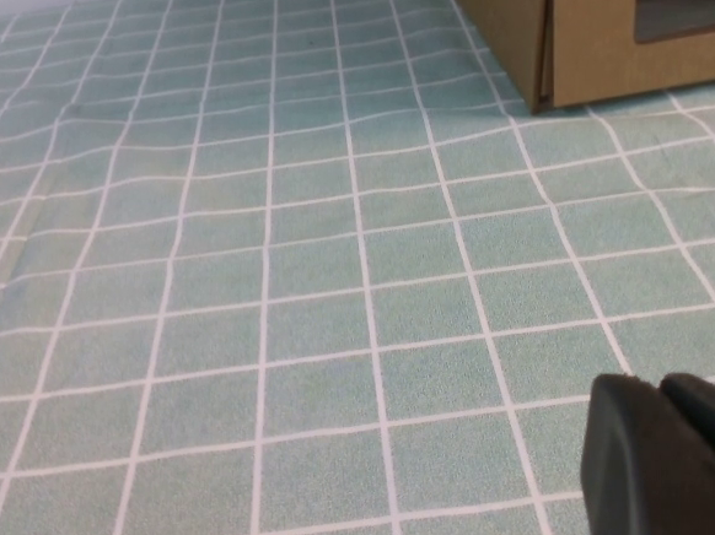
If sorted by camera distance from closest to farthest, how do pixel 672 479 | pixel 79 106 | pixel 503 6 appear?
pixel 672 479 < pixel 503 6 < pixel 79 106

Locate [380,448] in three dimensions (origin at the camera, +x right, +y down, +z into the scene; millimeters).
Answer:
(8, 67, 277)

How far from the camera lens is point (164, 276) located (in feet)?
1.23

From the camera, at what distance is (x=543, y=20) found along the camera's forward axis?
0.41 meters

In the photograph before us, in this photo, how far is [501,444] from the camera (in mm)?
271

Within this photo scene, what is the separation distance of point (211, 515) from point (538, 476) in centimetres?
11.5

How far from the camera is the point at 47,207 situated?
1.452 ft

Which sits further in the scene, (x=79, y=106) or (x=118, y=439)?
(x=79, y=106)

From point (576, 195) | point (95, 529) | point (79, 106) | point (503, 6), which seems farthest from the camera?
point (79, 106)

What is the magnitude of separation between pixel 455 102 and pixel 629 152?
119 mm

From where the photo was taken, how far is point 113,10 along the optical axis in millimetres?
700

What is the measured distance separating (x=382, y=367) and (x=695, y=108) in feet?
0.84

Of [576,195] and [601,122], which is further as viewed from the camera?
[601,122]

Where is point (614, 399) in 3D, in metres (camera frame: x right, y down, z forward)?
(0.036, 0.019, 0.106)

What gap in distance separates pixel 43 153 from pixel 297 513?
0.34 meters

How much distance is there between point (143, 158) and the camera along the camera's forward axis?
1.551 feet

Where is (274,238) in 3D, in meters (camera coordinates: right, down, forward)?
(-0.043, -0.015, 0.388)

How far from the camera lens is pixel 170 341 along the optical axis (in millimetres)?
338

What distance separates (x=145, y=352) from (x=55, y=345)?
45 mm

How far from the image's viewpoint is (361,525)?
0.25 m

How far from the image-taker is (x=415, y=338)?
31.9cm

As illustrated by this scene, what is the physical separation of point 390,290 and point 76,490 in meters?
0.15

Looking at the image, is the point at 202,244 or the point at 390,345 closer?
the point at 390,345
